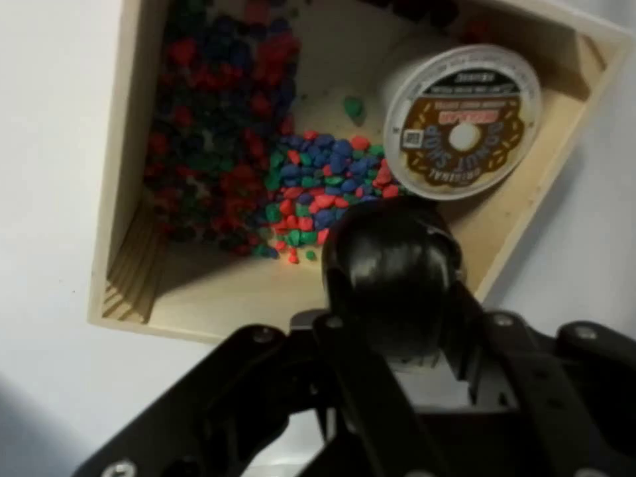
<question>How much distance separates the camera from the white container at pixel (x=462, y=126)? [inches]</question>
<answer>6.0 in.</answer>
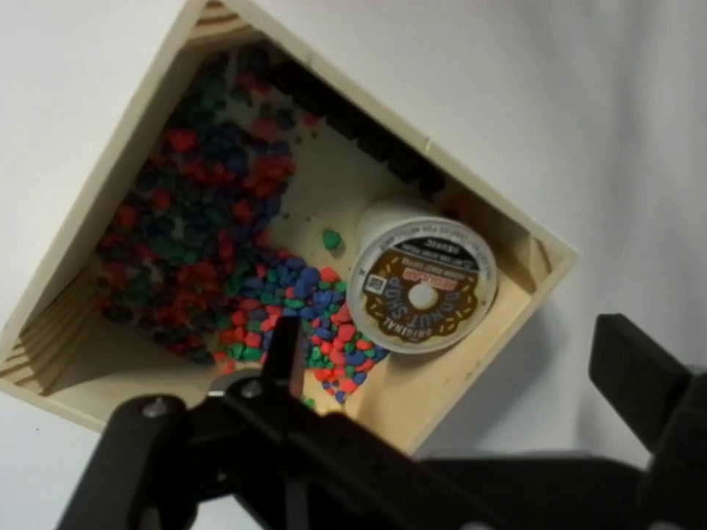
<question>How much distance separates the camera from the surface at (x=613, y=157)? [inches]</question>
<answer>8.8 in.</answer>
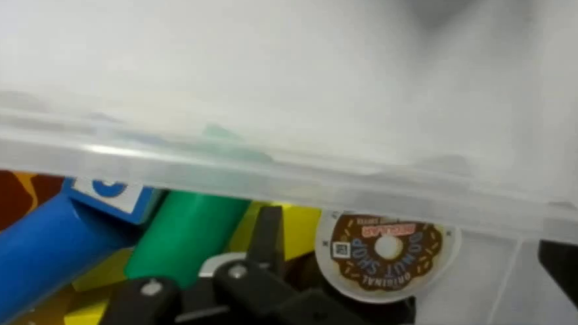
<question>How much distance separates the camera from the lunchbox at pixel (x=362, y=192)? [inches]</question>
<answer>3.8 in.</answer>
